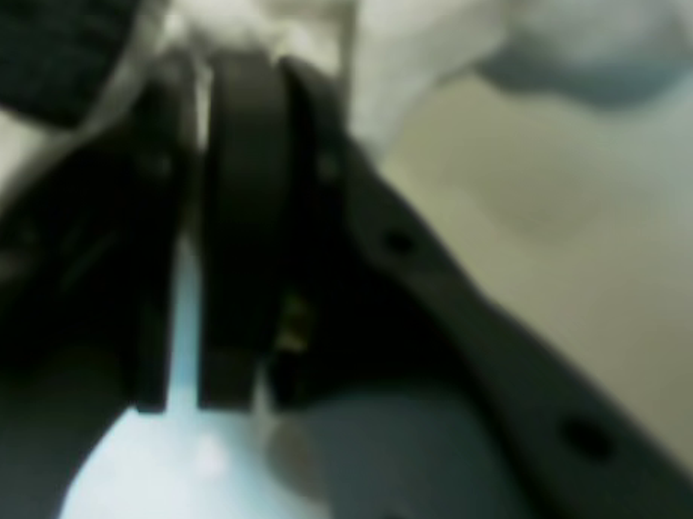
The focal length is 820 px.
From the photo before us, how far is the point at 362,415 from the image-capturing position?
3.66 inches

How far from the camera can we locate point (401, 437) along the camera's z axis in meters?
0.09

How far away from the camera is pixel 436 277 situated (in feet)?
0.28

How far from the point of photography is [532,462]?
0.212ft

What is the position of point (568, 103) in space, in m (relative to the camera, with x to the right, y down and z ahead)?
(0.039, -0.028, 0.151)

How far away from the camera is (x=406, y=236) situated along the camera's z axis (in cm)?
9.2

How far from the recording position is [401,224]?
0.307 ft

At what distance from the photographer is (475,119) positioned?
0.485 ft

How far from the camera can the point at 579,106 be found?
0.498 ft

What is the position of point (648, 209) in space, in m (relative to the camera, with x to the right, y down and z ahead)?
(0.056, -0.010, 0.165)

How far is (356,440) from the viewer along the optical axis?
9.6cm

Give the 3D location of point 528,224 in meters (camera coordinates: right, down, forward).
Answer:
(0.033, -0.007, 0.161)
